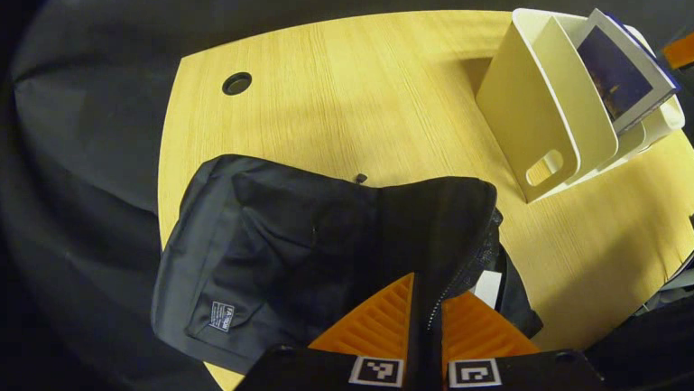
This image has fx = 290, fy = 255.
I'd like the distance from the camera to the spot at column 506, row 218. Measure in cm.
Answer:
36.1 centimetres
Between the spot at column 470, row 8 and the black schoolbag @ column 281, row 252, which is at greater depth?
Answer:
the spot at column 470, row 8
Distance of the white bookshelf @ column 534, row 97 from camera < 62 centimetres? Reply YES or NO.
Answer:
YES
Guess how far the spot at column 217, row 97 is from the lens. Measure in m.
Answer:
0.487 metres
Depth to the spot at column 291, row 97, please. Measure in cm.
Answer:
46.6 centimetres
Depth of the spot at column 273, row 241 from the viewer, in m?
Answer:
0.330 metres
